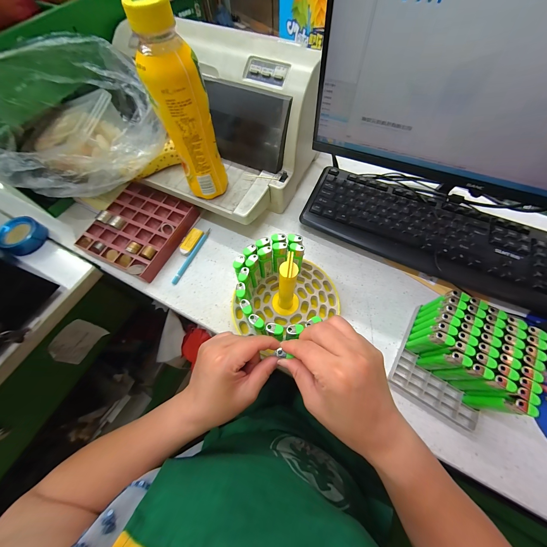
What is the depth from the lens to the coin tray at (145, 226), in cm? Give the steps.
Edges: (165, 193), (111, 264)
Physical size across the line of sight ≈ 15.6 cm
Apparent size = √((165 − 111)² + (264 − 193)²) = 89 px
Focal length ≈ 230 px
Depth = focal length × physical size / apparent size = 230 × 15.6 / 89 = 40.3 cm
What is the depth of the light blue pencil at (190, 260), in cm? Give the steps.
Edges: (209, 229), (172, 284)
Physical size across the line of sight ≈ 11.2 cm
Apparent size = √((209 − 172)² + (284 − 229)²) = 66 px
Depth = focal length × physical size / apparent size = 230 × 11.2 / 66 = 39.0 cm
